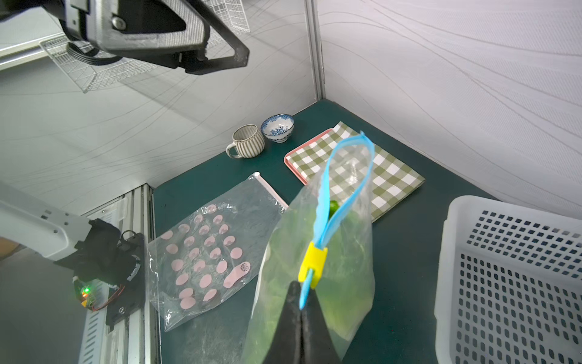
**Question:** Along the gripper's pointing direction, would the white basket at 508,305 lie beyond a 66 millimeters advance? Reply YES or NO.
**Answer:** YES

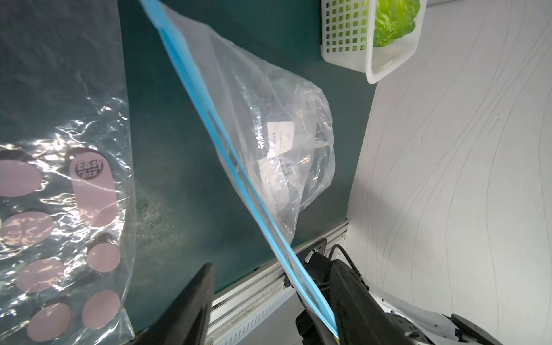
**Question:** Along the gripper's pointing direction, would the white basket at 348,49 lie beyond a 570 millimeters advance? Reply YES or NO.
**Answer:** NO

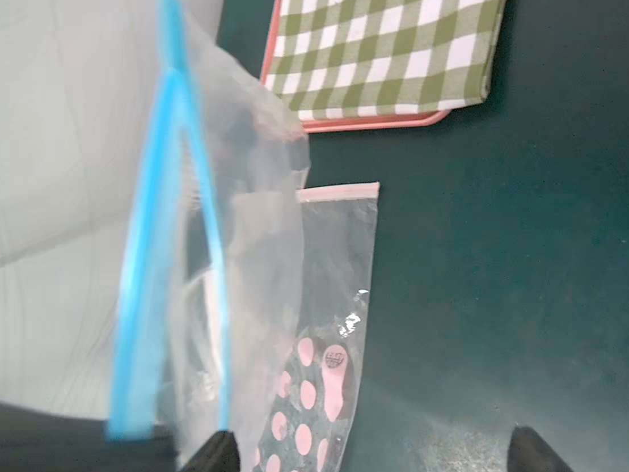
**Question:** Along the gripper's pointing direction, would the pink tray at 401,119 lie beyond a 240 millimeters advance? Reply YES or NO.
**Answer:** YES

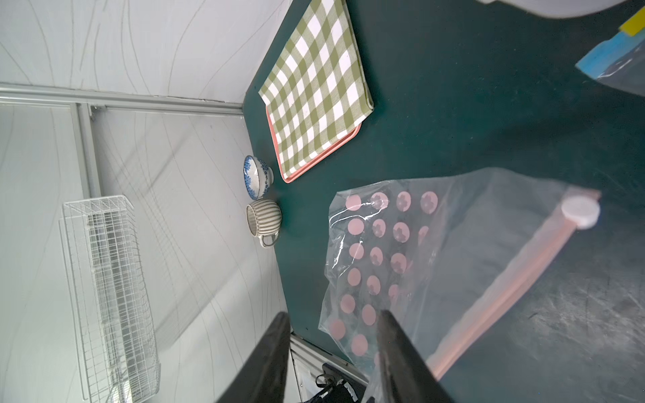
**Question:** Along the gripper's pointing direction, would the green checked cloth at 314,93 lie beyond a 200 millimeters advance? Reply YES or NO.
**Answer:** YES

